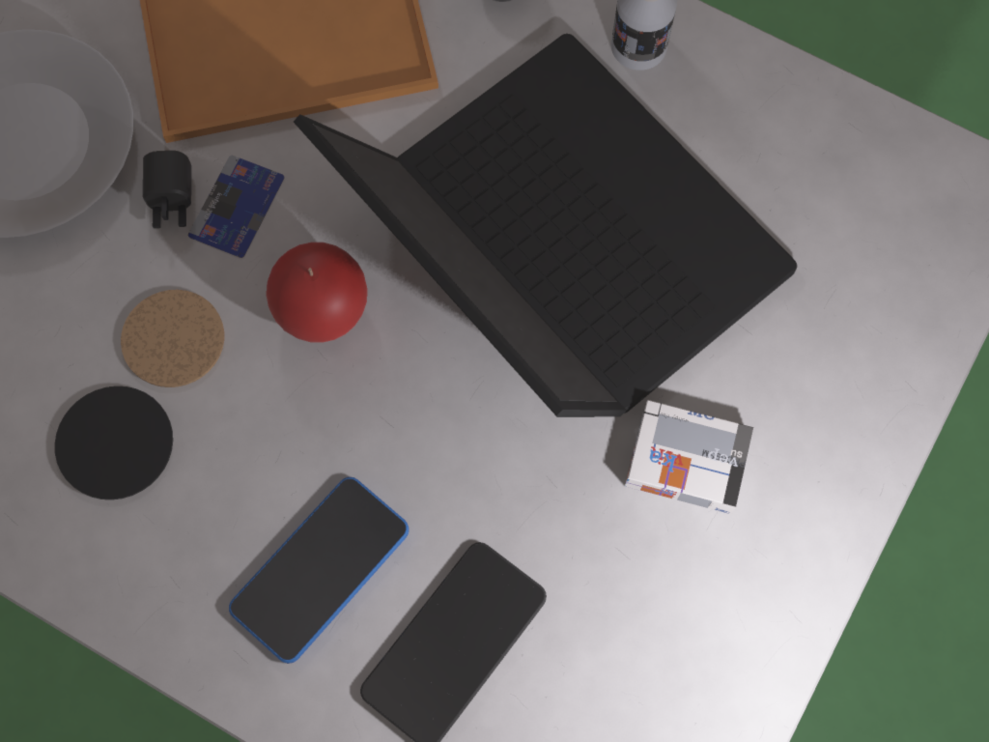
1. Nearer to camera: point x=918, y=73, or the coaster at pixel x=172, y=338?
the coaster at pixel x=172, y=338
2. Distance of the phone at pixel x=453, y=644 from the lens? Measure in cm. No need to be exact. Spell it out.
one hundred eight centimetres
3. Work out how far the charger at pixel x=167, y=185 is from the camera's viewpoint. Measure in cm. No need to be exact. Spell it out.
one hundred seventeen centimetres
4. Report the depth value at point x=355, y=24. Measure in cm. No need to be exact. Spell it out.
one hundred twenty-seven centimetres
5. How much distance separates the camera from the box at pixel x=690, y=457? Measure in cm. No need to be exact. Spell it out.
one hundred eleven centimetres
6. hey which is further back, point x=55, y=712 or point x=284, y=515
point x=55, y=712
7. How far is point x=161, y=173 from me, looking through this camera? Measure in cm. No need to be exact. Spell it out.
one hundred eighteen centimetres
